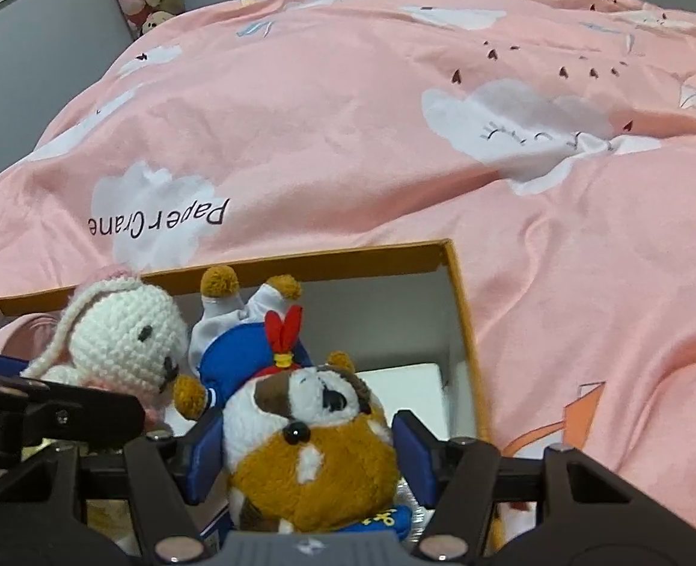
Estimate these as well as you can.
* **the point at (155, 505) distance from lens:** 2.4 inches
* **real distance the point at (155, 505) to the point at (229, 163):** 12.3 inches
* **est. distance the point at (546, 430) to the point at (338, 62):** 13.5 inches
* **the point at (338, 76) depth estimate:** 14.4 inches
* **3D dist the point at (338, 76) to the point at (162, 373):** 11.9 inches
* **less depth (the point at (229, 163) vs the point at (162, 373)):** the point at (162, 373)
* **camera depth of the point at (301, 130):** 13.4 inches
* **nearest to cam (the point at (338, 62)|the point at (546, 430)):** the point at (546, 430)
